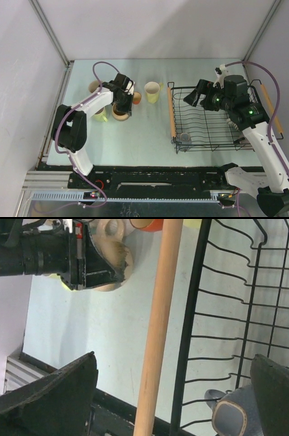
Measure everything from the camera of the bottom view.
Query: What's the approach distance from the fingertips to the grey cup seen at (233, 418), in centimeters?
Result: 2.7 centimeters.
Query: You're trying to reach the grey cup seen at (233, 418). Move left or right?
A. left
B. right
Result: B.
